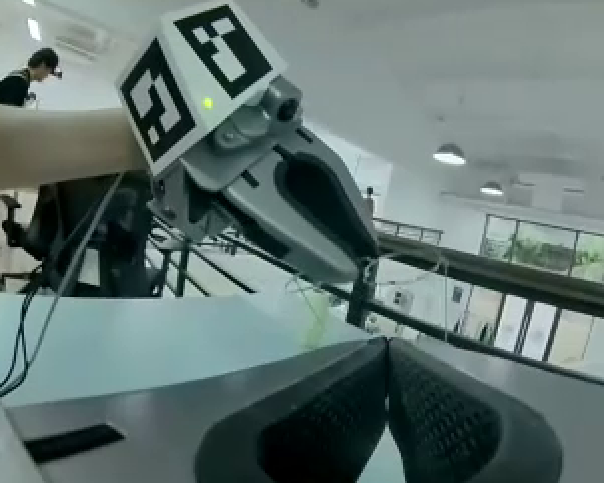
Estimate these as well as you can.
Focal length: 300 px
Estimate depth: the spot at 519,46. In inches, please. Maybe 97.8 inches.
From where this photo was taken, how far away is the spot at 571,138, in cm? The spot at 571,138 sits about 361.9 centimeters away.
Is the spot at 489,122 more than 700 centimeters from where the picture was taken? no
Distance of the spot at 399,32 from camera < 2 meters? no
